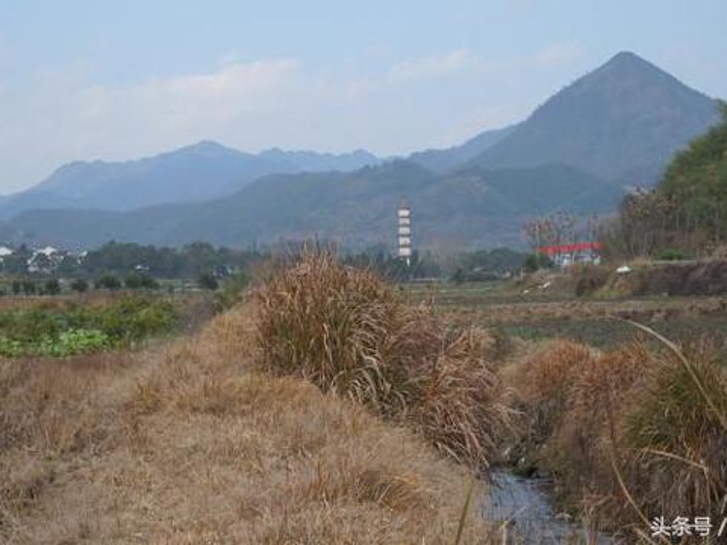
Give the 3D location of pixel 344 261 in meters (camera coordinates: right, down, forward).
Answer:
(-0.21, -0.12, 10.26)

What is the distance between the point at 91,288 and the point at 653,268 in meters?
34.9

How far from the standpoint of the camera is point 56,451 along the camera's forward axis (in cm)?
693

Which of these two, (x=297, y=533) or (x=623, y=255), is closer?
(x=297, y=533)

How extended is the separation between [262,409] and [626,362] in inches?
180

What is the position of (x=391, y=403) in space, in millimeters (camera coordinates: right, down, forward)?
(250, 1171, 8343)

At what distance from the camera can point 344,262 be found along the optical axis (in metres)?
10.1

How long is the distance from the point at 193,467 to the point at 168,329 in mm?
16809

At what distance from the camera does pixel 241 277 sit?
1708 cm

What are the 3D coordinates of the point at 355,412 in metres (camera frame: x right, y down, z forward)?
(-0.06, 1.08, 7.16)

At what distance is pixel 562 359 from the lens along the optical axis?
40.6ft

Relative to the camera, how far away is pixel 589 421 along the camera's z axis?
10.1 meters

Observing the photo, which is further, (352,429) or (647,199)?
(647,199)

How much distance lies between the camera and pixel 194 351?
33.0ft

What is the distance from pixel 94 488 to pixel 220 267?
65.2 meters

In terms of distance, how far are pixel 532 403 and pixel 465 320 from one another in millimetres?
1563

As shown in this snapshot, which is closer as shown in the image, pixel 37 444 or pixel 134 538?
pixel 134 538

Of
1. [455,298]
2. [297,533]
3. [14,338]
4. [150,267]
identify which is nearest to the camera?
[297,533]

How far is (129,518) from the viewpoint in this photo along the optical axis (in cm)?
500

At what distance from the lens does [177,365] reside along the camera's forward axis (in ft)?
30.4

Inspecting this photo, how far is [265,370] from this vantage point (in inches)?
338

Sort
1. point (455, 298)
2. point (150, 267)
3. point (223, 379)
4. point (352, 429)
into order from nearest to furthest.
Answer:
point (352, 429), point (223, 379), point (455, 298), point (150, 267)

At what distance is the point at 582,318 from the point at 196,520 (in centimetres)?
2464
